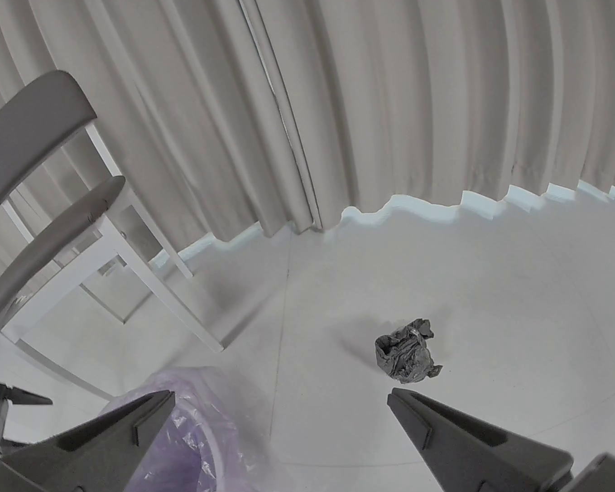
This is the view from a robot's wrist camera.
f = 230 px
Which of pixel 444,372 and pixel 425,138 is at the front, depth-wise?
pixel 444,372
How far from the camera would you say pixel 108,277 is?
about 39.0 inches
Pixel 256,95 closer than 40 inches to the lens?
yes
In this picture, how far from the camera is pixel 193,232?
about 36.2 inches
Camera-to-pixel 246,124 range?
about 25.2 inches
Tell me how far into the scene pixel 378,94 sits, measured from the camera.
about 23.1 inches
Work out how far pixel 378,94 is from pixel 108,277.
about 56.6 inches
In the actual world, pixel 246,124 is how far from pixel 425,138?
about 20.6 inches
